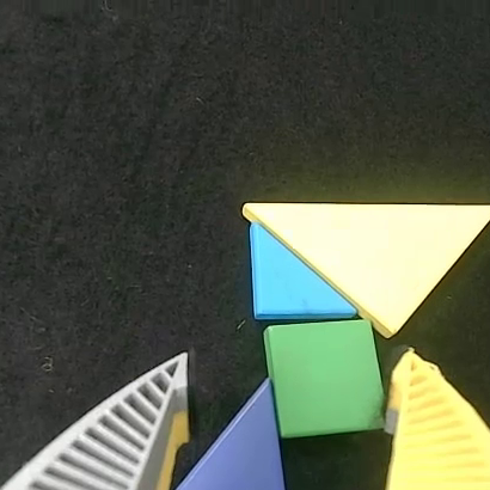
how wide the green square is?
about 0.035 metres

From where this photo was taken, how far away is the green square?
about 0.173 metres

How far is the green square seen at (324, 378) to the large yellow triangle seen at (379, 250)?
about 0.051 metres

